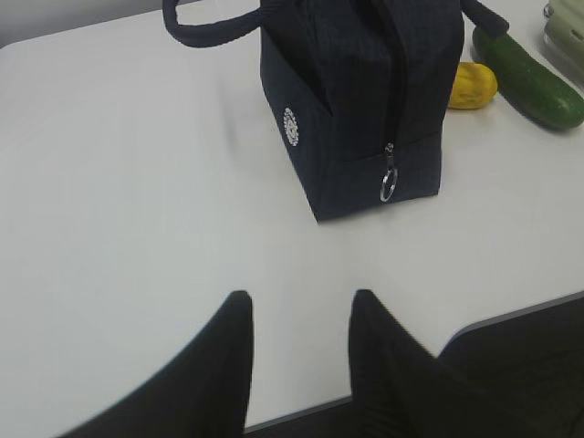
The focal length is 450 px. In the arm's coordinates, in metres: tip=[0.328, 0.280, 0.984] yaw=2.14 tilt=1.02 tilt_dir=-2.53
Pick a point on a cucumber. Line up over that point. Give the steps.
Cucumber: at (529, 78)
Going straight down, the gripper lands: below the image
Gap right in the image ≈ 0.224 m
Gap up in the image ≈ 0.336 m
Image right, in the arm's axes = (cos(yaw), sin(yaw)) = (cos(2.14), sin(2.14)) = (-0.539, 0.842)
Image up, in the arm's axes = (-sin(yaw), cos(yaw)) = (-0.842, -0.539)
Move = gap right × image right + gap up × image up = 0.224 × (-0.539, 0.842) + 0.336 × (-0.842, -0.539) = (-0.404, 0.008) m
Target = tip + move = (0.328, 0.280) + (-0.404, 0.008) = (-0.076, 0.288) m
Distance to move = √((-0.404)² + 0.008²) = 0.404 m
Lined up before moving (within 0.02 m)? 0.404 ≥ 0.02, so no
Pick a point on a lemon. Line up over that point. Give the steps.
Lemon: at (473, 87)
Going straight down, the gripper lands: below the image
Gap right in the image ≈ 0.166 m
Gap up in the image ≈ 0.324 m
Image right, in the arm's axes = (cos(yaw), sin(yaw)) = (cos(2.14), sin(2.14)) = (-0.539, 0.842)
Image up, in the arm's axes = (-sin(yaw), cos(yaw)) = (-0.842, -0.539)
Move = gap right × image right + gap up × image up = 0.166 × (-0.539, 0.842) + 0.324 × (-0.842, -0.539) = (-0.362, -0.035) m
Target = tip + move = (0.328, 0.280) + (-0.362, -0.035) = (-0.034, 0.245) m
Distance to move = √((-0.362)² + (-0.035)²) = 0.364 m
Lined up before moving (within 0.02 m)? 0.364 ≥ 0.02, so no
